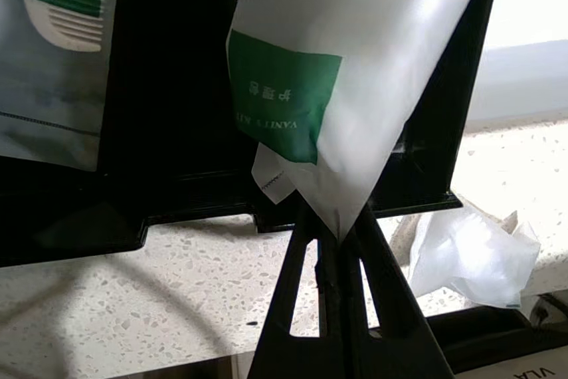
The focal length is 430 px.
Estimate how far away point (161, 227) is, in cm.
21.1
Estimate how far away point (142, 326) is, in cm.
24.4
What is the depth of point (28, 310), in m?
0.22
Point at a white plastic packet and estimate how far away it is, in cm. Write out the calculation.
Location: (475, 252)
Edge pixels: (412, 246), (535, 262)
Apparent size = √((535 - 412)² + (262 - 246)²) = 124 px
Physical size ≈ 6.6 cm
Distance from the camera = focal length · physical size / apparent size = 430 · 6.6 / 124 = 22.9 cm
